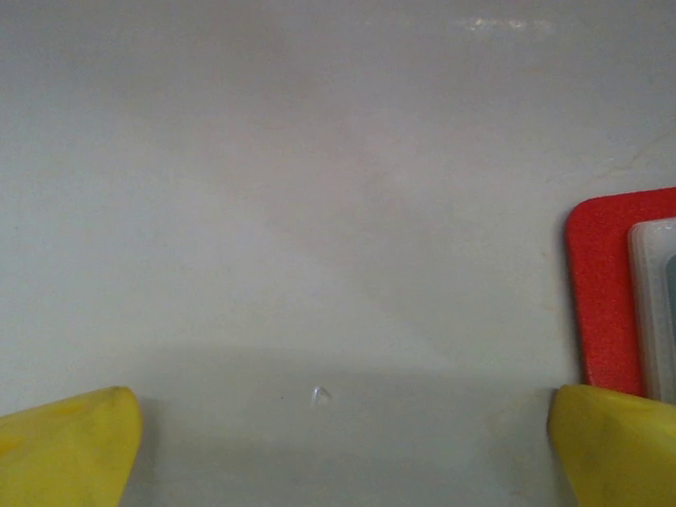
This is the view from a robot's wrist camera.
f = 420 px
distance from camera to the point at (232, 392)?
Approximately 4.0 inches
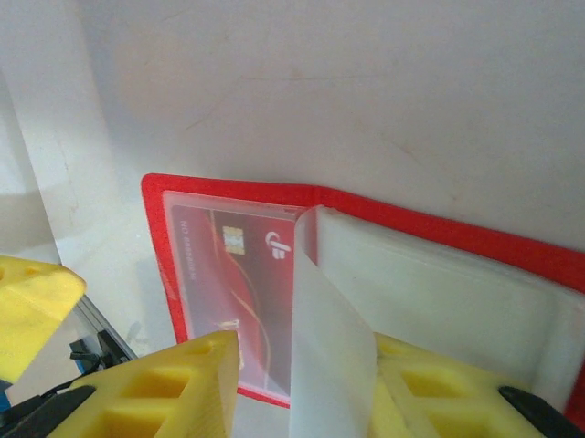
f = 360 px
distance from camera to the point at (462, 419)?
Approximately 2.3 inches
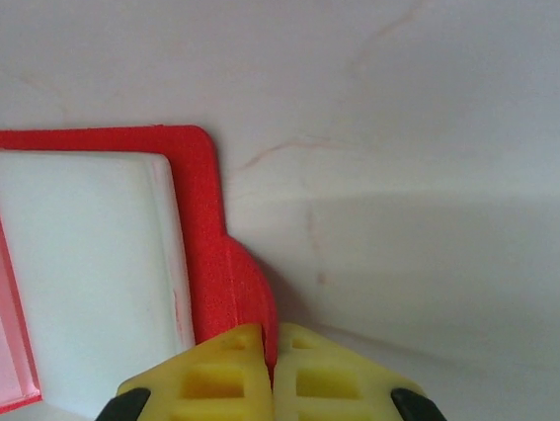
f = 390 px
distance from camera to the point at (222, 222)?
Approximately 4.0 inches
